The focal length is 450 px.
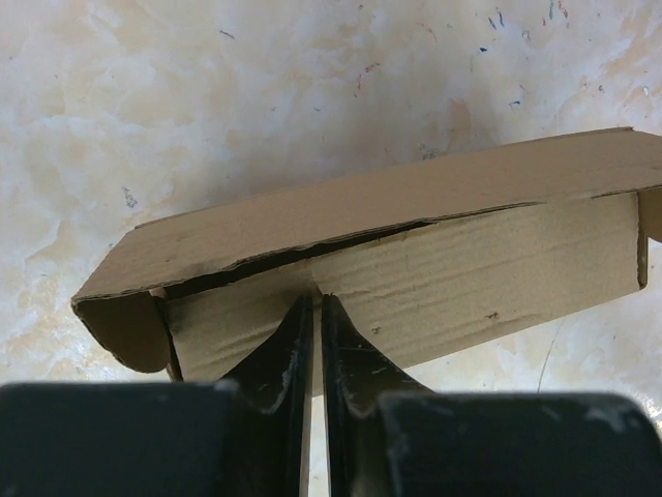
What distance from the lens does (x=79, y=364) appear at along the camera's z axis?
0.22 metres

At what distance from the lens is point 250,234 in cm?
12.4

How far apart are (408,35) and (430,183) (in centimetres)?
12.5

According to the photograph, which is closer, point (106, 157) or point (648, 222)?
point (648, 222)

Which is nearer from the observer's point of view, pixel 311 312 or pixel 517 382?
pixel 311 312

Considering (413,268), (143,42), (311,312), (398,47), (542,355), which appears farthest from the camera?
(542,355)

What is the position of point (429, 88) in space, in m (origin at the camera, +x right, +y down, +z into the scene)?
(0.051, -0.084, 0.235)

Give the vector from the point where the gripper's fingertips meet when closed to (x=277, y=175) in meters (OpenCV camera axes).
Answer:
(-0.023, -0.056, 0.078)

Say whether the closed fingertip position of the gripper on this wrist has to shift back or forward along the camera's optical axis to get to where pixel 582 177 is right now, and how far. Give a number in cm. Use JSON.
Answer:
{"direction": "back", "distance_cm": 2.8}

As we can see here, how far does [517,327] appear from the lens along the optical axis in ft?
0.56

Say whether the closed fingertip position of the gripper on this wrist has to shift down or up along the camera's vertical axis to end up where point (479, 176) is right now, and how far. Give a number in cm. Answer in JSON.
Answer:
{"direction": "up", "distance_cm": 4.1}

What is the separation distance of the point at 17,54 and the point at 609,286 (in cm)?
26.5

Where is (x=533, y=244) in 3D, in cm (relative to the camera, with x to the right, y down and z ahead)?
(7.2, -0.1, 16.1)

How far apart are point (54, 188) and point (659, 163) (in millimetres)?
236

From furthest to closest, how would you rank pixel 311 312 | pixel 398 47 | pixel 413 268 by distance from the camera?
pixel 398 47
pixel 413 268
pixel 311 312

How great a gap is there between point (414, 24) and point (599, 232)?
0.14 m

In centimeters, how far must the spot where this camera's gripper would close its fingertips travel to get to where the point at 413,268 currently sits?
3.6

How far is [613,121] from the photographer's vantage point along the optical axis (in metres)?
0.26

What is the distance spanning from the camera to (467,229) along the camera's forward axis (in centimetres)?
15.5

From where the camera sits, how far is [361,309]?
155mm

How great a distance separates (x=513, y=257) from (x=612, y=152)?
4.5cm

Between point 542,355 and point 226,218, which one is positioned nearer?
point 226,218

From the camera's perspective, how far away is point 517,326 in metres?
0.17

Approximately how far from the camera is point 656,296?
293 millimetres

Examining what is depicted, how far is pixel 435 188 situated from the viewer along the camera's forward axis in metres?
0.13

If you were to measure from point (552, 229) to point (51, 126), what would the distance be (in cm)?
21.7

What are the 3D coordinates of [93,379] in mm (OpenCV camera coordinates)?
(-123, 68, 226)
